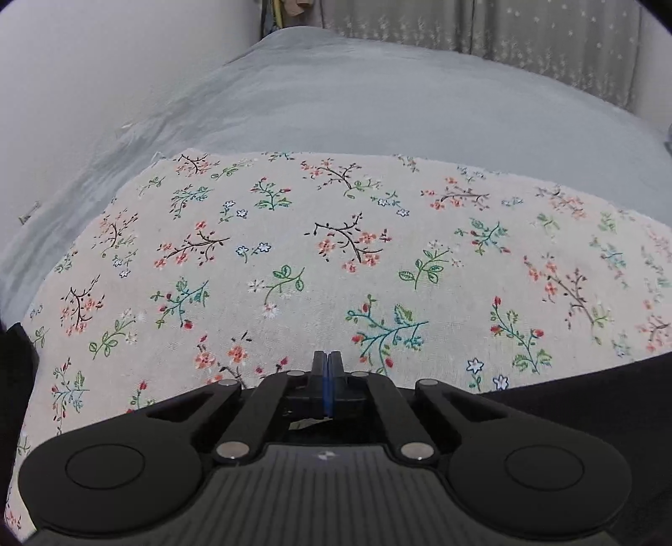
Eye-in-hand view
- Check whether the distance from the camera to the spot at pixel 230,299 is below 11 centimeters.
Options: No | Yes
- No
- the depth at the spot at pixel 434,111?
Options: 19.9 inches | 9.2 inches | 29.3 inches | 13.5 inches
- 13.5 inches
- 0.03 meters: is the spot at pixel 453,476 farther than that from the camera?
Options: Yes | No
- Yes
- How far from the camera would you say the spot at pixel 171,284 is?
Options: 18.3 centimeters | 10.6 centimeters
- 18.3 centimeters
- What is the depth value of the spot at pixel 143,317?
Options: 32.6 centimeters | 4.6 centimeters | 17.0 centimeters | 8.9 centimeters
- 17.0 centimeters
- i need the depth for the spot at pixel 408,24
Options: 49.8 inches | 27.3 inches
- 49.8 inches
